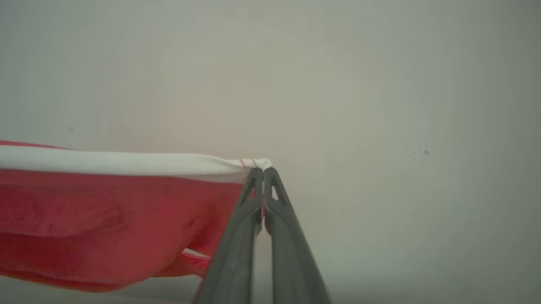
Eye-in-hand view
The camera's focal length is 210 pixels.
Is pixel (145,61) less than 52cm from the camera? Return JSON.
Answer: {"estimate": true}
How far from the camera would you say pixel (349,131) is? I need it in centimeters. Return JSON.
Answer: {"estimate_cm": 34.1}
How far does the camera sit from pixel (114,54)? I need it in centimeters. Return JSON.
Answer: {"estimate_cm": 33.5}
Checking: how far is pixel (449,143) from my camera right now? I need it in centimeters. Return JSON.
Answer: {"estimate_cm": 33.5}
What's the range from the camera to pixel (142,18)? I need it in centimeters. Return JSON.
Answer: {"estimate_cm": 32.5}
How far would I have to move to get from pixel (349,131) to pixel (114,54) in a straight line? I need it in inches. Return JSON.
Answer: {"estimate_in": 16.2}
